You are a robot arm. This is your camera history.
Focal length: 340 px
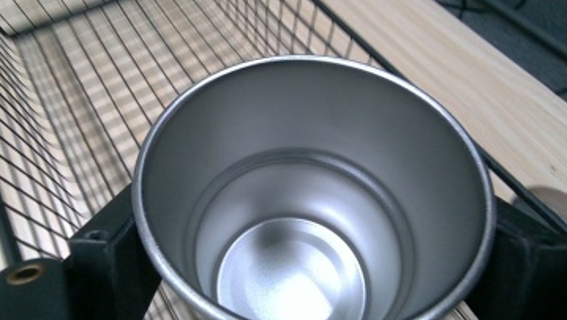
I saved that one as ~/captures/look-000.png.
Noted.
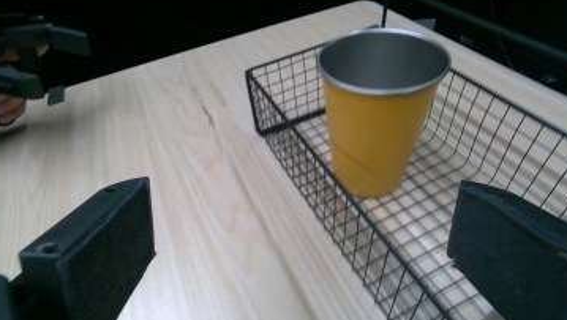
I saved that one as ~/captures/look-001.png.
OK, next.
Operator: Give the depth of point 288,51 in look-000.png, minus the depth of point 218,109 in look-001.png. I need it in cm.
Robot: -15.8 cm.
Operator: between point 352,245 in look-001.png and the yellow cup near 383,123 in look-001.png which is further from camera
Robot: Point 352,245 in look-001.png.
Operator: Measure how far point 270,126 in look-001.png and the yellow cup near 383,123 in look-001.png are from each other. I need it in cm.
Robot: 16.7 cm.
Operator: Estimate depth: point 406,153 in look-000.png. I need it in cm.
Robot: 9.7 cm.
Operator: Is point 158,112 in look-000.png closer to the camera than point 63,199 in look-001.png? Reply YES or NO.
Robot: YES.
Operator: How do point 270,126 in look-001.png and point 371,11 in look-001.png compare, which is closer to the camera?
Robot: Point 270,126 in look-001.png.
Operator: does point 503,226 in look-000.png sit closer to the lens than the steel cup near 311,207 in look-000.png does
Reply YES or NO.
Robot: YES.
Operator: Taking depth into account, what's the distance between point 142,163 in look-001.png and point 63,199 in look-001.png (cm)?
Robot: 8.1 cm.
